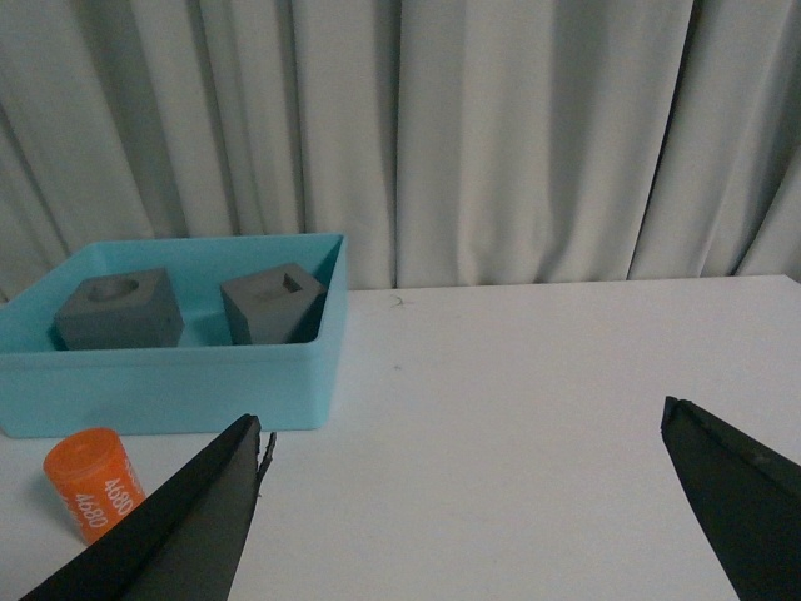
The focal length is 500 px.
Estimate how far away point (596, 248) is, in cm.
66.7
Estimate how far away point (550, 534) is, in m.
0.369
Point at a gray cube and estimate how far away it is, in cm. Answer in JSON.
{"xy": [123, 309], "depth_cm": 50.1}
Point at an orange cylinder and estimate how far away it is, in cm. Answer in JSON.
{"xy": [90, 472], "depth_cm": 32.5}
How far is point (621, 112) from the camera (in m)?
0.550
